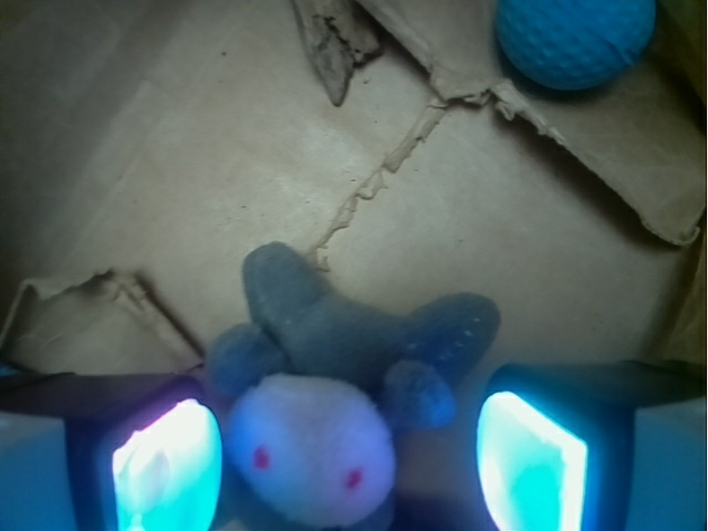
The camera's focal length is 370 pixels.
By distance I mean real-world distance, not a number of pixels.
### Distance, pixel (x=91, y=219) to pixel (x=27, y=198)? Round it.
About 2 centimeters

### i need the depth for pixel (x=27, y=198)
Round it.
About 10 centimeters

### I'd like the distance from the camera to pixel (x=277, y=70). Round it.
About 11 centimeters

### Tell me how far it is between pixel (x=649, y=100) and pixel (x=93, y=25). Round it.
About 16 centimeters

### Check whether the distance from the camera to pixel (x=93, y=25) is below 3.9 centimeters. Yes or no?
No

